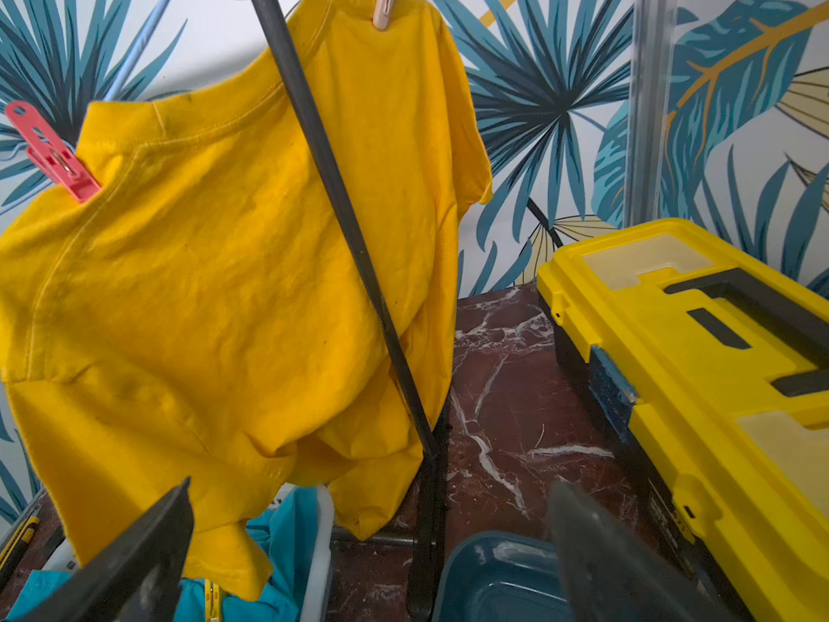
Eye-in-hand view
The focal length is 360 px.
Give the horizontal offset in the image from the fingertips to the red-pink clothespin at (x=51, y=153). [meters] Positive means left.
+0.162
Describe the move, relative to the hand, that would put the fingertips at the peach clothespin at (x=382, y=6). [meters] Use signs: + is left and up and forward.
[-0.008, +0.156, +0.307]
From the fingertips, how far forward (along the gripper axis) is the red-pink clothespin at (x=51, y=153)? [meters]
0.128
